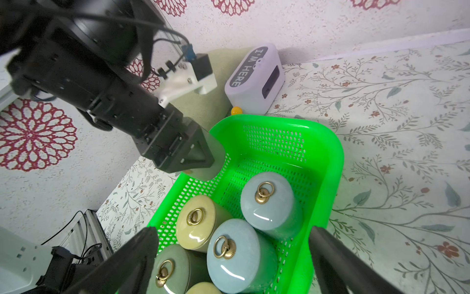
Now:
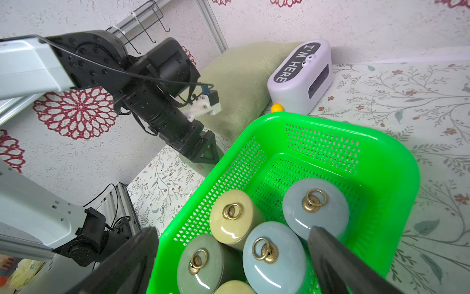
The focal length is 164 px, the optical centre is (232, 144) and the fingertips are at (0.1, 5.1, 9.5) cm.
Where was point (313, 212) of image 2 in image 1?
[264, 203]
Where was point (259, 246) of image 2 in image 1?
[220, 244]
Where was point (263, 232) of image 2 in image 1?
[222, 231]
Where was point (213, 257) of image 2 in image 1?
[180, 264]
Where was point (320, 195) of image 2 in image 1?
[269, 187]
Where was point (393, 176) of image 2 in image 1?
[327, 159]
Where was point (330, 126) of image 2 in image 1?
[279, 122]
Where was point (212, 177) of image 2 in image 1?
[176, 186]
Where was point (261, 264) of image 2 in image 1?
[221, 261]
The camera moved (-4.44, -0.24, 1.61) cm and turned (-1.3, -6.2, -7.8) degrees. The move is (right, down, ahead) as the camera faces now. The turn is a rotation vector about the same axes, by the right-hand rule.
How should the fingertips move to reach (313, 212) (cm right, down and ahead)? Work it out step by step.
In image 1: (264, 203)
Lens distortion: small
Without the rotation = (264, 203) rotated by (1.3, 6.2, 7.8) degrees = (274, 205)
Disparity in x = 274 − 313 = -39 px
Pixels from centre = 274 − 232 = 42 px
Depth = (focal length × move right − pixels from centre × move ahead) / disparity = (164 × (-4.44) − 42 × 1.61) / (-39) = (-728.16 − 67.62) / (-39) = -795.78 / (-39) = 20.4 cm
Right of the camera ≈ 10.0 cm
Down from the camera ≈ 8.0 cm
Offset = (right, down, depth) − fingertips = (10.0, 8.0, 20.4) − (0.1, 5.1, 9.5) = (9.9, 2.9, 10.9) cm
Would closing now pinch that exact spot? no
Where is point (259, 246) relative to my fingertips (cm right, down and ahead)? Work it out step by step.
In image 1: (220, 244)
Lens distortion: small
Without the rotation = (220, 244) rotated by (1.3, 6.2, 7.8) degrees = (225, 237)
Disparity in x = 225 − 259 = -34 px
Pixels from centre = 225 − 232 = -7 px
Depth = (focal length × move right − pixels from centre × move ahead) / disparity = (164 × (-4.44) − (-7) × 1.61) / (-34) = (-728.16 − (-11.27)) / (-34) = -716.89 / (-34) = 21.1 cm
Right of the camera ≈ 3.4 cm
Down from the camera ≈ 12.3 cm
Offset = (right, down, depth) − fingertips = (3.4, 12.3, 21.1) − (0.1, 5.1, 9.5) = (3.3, 7.2, 11.6) cm
Would closing now pinch that exact spot? no
